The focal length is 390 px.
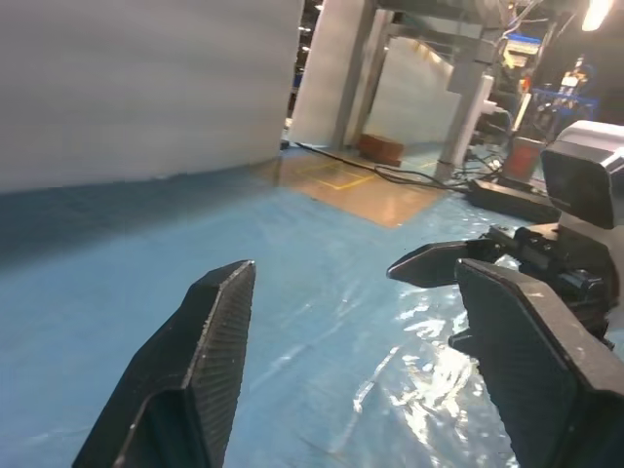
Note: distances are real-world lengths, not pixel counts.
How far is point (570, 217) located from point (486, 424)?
0.17m

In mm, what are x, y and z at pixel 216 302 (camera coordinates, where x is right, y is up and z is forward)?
(-20, -13, 78)

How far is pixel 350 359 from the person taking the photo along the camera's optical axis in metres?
0.33

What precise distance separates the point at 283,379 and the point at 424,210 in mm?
579

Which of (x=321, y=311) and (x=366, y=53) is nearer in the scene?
(x=321, y=311)

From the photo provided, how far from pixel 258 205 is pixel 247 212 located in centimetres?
4.1

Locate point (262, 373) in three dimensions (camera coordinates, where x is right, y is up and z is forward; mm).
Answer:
(-40, -105, 296)

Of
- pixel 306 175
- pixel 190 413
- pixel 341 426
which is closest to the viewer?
pixel 190 413

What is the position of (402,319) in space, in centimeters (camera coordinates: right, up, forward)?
(9.2, -8.6, 40.4)

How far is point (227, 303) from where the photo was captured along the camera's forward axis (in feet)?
0.27

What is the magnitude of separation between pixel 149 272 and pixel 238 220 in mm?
187

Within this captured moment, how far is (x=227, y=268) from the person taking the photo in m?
0.09

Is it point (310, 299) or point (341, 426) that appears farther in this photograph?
point (310, 299)

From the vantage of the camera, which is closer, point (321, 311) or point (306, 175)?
point (321, 311)

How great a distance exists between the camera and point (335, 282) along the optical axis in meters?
0.45

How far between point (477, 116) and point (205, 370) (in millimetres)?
1062

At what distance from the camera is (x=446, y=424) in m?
0.28

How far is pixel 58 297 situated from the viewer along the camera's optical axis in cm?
33.1

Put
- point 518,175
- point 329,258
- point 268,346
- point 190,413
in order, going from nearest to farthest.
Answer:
1. point 190,413
2. point 268,346
3. point 329,258
4. point 518,175

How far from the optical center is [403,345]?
1.192 feet

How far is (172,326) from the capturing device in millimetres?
73

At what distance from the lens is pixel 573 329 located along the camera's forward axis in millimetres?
69

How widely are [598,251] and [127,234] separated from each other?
0.46m
